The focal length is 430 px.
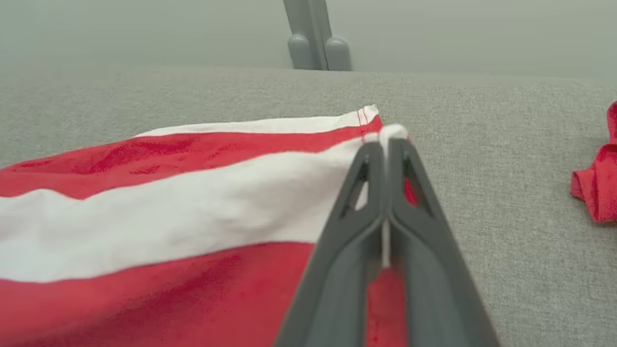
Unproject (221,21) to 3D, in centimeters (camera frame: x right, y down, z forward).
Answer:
(-15.1, -26.8, 76.1)

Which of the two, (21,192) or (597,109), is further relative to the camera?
(597,109)

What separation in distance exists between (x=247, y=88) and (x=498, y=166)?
233 millimetres

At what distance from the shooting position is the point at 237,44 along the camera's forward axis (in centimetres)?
78.6

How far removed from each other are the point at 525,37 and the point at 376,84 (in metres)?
0.355

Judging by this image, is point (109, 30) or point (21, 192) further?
point (109, 30)

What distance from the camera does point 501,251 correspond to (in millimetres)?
228

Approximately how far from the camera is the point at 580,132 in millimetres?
276

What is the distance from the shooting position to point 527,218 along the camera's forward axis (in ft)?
0.781

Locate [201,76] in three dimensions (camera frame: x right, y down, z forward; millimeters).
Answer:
(-103, -96, 434)

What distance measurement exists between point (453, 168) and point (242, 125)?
6.27 inches

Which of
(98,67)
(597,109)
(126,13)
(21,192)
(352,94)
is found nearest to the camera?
(21,192)

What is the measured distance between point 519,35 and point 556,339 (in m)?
0.519

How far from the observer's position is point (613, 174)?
8.75 inches

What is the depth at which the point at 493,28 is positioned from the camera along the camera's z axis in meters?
0.589

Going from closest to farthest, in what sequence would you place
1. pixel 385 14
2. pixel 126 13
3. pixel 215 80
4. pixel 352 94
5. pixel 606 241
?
1. pixel 606 241
2. pixel 352 94
3. pixel 215 80
4. pixel 385 14
5. pixel 126 13

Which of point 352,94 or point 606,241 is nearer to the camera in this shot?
point 606,241

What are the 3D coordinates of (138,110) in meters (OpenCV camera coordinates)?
(-0.147, -0.057, 0.400)

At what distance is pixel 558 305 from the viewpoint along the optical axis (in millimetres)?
203

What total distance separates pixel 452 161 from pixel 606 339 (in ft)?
0.427

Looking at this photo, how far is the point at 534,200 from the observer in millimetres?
246

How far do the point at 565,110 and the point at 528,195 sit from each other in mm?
99

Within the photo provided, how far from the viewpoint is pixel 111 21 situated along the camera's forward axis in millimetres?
845
